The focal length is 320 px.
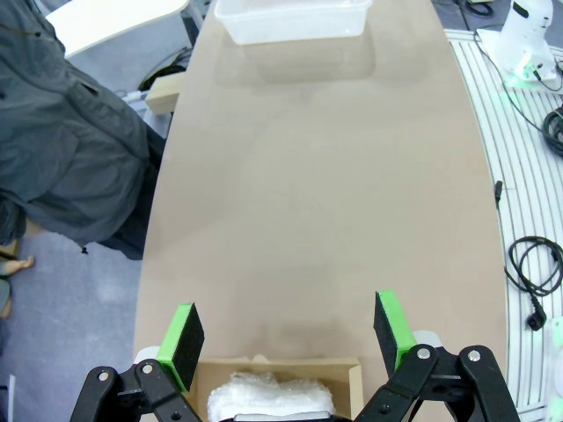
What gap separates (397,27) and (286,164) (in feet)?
1.41

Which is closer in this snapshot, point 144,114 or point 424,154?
point 424,154

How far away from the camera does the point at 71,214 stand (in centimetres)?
59.3

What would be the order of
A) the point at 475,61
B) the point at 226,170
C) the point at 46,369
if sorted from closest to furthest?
the point at 226,170, the point at 475,61, the point at 46,369

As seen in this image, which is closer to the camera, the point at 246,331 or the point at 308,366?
the point at 308,366

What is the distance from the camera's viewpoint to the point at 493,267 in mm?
418

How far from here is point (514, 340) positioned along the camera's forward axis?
1.572 feet

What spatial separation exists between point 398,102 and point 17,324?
2552mm

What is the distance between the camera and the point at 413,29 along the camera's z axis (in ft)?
1.96

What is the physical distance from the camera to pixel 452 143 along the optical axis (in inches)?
19.50

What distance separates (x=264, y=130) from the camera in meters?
0.56

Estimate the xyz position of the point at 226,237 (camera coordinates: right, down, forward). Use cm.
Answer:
(-9.3, 3.5, 50.8)

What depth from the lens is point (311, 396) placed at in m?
0.34

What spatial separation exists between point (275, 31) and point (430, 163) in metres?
0.41

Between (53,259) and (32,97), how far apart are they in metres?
1.73

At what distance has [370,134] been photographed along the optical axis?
52.6 centimetres

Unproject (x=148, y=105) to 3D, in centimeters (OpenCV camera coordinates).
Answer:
(-75.5, -61.3, 159.8)

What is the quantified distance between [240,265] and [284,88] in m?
0.35

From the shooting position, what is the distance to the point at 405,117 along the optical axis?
52.6 cm

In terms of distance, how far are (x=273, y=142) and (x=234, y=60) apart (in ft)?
0.82

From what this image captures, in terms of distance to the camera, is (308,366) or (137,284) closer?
(308,366)

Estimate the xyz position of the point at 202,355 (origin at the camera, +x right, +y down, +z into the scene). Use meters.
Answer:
(-0.126, 0.215, 0.452)

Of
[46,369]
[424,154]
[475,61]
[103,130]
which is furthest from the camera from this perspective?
[46,369]
